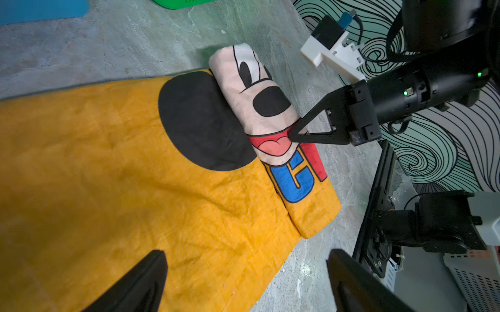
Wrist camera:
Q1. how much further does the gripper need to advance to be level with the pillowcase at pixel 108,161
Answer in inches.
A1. Still 3.5 inches.

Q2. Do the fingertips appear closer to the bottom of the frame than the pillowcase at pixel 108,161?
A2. Yes.

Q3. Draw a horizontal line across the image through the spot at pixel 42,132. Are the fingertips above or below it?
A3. The fingertips appear below the spot at pixel 42,132 in the image.

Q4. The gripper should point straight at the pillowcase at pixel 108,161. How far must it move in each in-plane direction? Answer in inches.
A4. The move is 5.3 inches left and 0.3 inches up.

